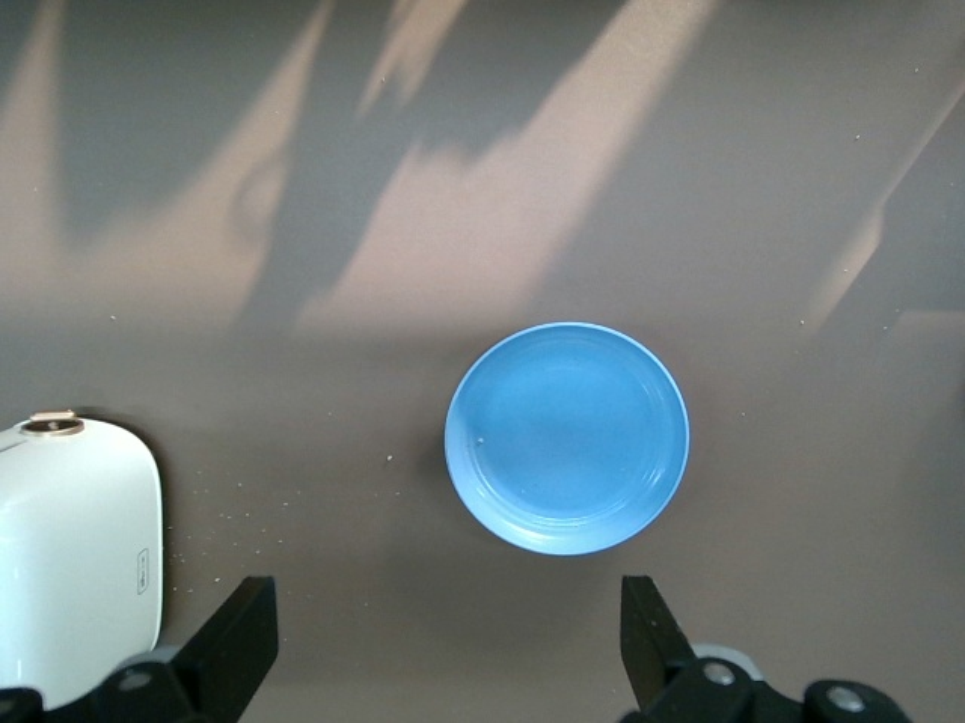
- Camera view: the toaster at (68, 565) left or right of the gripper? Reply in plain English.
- To grasp the toaster at (68, 565), the jaws have to slide left.
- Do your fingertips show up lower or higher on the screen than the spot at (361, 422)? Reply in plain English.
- The fingertips are lower in the image.
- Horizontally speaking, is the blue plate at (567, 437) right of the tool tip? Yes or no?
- Yes
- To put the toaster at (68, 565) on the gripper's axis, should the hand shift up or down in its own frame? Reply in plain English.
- In gripper coordinates, the vertical direction toward the toaster at (68, 565) is down.
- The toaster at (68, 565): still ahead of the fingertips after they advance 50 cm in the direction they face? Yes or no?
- No
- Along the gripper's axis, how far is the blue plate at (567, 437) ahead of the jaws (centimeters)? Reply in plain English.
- To be level with the blue plate at (567, 437), the gripper must still advance 33.1 cm.
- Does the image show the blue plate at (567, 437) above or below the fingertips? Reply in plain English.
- In the image, the blue plate at (567, 437) is above the fingertips.
